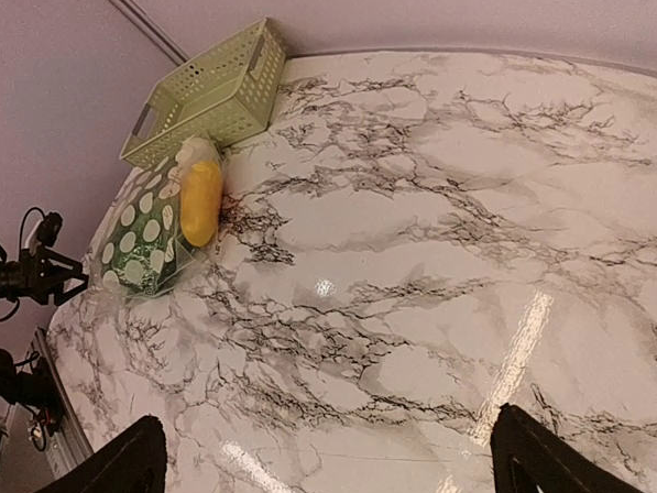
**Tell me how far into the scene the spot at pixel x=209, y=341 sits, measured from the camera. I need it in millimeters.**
402mm

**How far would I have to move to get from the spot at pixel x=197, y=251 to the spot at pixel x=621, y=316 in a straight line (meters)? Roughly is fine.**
0.47m

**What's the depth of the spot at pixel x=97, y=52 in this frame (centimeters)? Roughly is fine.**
65cm

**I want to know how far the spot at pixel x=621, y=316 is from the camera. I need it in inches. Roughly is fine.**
9in

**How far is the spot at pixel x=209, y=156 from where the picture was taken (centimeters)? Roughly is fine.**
50cm

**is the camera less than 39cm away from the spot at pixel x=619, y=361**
yes

